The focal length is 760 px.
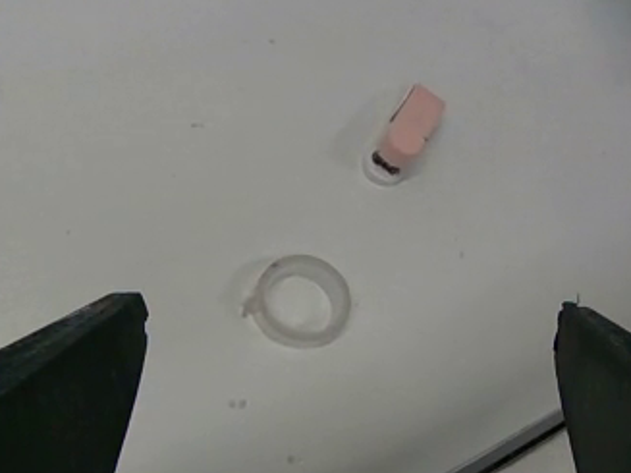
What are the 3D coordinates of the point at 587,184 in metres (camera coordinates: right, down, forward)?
(0.187, -0.036, 0.508)

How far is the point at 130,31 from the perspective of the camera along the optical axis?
0.451 meters

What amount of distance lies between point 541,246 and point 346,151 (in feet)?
0.463

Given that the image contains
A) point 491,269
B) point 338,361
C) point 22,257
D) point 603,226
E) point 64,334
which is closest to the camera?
point 64,334

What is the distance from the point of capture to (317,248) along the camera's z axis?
1.443 feet

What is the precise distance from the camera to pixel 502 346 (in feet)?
1.485

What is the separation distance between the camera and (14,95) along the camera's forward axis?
42.0 centimetres

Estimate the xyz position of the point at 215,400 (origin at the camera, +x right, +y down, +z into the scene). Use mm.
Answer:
(-51, 85, 397)

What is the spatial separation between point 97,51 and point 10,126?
2.61 inches

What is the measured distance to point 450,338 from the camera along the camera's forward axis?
445 mm

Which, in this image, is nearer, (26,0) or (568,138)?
(26,0)

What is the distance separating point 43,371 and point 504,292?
388 mm

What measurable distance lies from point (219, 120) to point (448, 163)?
0.147m

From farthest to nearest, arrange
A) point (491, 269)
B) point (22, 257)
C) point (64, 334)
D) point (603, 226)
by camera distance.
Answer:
point (603, 226), point (491, 269), point (22, 257), point (64, 334)

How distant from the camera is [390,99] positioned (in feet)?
1.595

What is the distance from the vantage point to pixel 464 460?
423 millimetres

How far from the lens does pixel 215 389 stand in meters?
0.400

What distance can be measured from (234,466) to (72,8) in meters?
0.273

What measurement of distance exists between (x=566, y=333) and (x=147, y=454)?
0.949 ft

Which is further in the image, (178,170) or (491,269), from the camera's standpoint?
(491,269)

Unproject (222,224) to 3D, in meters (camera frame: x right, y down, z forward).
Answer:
(-0.051, -0.007, 0.429)

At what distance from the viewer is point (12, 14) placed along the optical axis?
435mm

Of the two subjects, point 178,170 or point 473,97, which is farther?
point 473,97
